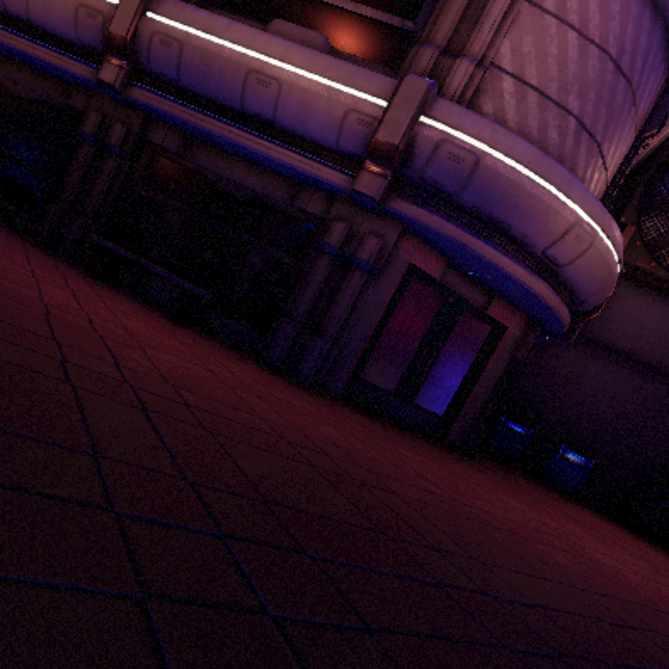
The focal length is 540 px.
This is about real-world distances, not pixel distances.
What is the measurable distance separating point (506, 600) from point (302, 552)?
4.94 ft

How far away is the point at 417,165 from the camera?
8.33 m

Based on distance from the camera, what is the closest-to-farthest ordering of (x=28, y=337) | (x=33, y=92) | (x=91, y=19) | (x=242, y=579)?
(x=242, y=579), (x=28, y=337), (x=91, y=19), (x=33, y=92)

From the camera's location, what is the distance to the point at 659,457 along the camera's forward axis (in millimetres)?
15800

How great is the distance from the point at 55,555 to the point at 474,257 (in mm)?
8245

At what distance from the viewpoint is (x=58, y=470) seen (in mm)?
1796

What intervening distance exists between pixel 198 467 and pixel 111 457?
0.52 metres

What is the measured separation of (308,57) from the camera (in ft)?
28.3

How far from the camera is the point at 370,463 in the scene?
16.6 feet

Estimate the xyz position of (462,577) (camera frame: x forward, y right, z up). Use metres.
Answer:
(3.06, 0.70, -1.38)

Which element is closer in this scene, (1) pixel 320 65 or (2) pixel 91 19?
(1) pixel 320 65

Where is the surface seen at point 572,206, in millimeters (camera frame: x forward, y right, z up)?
(8782, 3398, 1799)

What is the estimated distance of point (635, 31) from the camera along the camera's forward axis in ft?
31.9

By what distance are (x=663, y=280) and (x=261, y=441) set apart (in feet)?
48.5

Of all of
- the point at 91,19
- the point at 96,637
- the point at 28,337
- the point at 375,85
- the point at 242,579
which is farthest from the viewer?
the point at 91,19

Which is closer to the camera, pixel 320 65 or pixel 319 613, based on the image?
pixel 319 613

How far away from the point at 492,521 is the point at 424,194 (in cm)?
506

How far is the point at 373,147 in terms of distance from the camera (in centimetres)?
825

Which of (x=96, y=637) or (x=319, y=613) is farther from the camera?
(x=319, y=613)

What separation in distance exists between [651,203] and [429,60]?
963cm

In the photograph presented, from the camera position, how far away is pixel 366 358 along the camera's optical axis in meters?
9.53

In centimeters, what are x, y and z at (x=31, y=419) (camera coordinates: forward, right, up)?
(209, -126, -35)

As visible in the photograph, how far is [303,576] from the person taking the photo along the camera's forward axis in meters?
2.01
